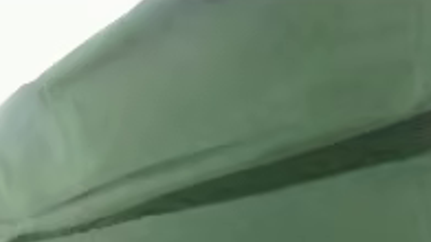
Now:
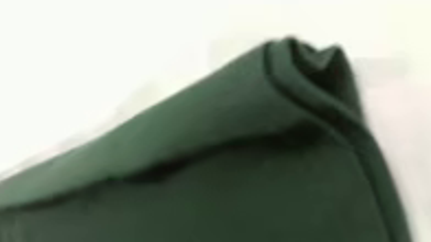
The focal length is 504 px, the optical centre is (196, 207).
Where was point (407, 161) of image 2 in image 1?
out of view
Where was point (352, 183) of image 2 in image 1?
out of view
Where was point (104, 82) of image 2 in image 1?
out of view
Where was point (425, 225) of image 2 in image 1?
out of view
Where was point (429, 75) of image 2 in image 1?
out of view
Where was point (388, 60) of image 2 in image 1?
out of view
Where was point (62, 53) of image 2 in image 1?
out of view
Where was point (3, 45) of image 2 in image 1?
out of view
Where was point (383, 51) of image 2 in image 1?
out of view
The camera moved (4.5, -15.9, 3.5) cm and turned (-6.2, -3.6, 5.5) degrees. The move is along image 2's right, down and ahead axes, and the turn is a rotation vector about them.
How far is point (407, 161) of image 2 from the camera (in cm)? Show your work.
Same point in image 1: out of view, so can't triangulate
Depth by eye ≈ 16.4 cm
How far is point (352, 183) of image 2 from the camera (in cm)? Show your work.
Same point in image 1: out of view, so can't triangulate
Depth by eye ≈ 18.1 cm
